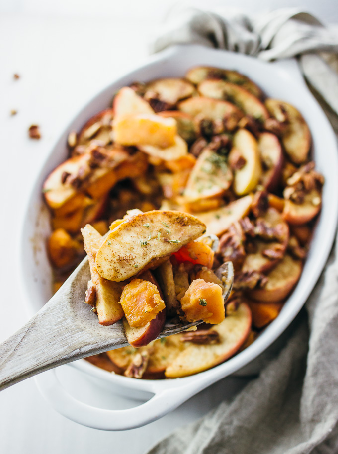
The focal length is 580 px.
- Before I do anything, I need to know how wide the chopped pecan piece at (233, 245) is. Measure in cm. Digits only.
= 1.8
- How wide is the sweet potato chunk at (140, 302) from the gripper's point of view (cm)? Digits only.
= 2.3
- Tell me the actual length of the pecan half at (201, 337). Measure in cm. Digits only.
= 2.7
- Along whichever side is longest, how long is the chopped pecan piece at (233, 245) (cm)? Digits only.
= 3.2
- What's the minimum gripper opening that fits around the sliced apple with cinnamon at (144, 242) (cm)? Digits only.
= 2.8
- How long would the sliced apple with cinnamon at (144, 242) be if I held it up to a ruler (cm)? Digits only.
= 5.9
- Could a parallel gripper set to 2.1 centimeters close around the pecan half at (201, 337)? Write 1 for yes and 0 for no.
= 1
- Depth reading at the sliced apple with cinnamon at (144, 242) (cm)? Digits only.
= 30.7
